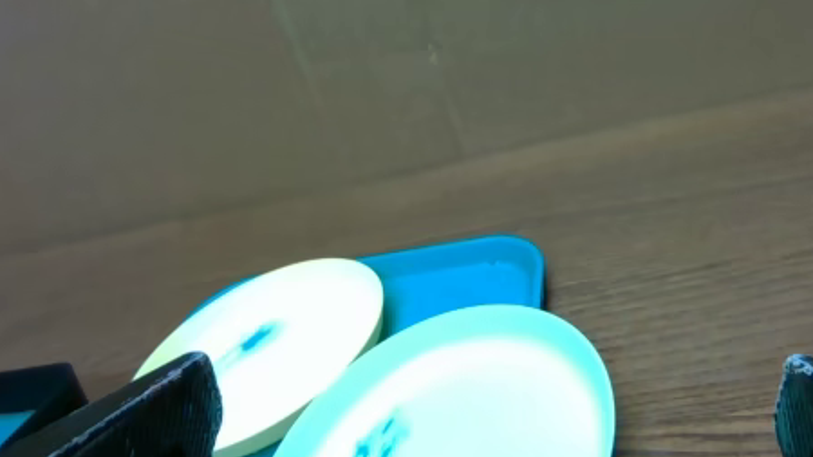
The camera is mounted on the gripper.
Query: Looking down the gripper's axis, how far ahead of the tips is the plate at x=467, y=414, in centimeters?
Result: 16.0
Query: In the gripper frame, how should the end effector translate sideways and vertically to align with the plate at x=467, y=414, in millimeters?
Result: 16 to the left, then 178 down
